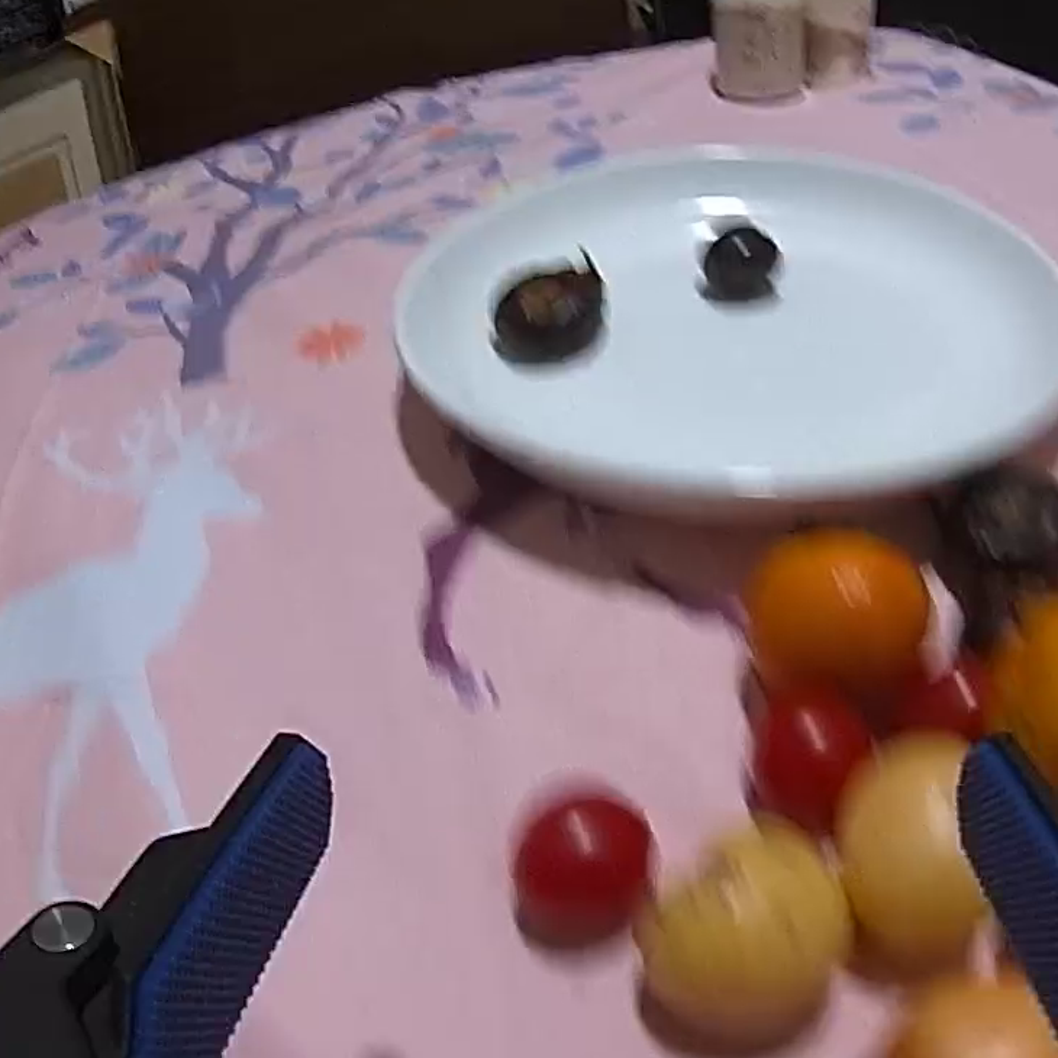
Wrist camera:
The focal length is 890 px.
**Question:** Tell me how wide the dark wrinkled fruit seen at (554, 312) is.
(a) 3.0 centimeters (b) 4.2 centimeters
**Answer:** b

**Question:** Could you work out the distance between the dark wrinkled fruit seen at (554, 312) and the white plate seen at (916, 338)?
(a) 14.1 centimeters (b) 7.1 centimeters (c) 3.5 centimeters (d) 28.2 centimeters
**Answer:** a

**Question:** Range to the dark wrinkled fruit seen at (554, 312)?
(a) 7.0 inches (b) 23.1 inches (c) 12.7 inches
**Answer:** c

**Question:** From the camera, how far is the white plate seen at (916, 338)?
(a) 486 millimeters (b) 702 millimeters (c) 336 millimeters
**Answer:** c

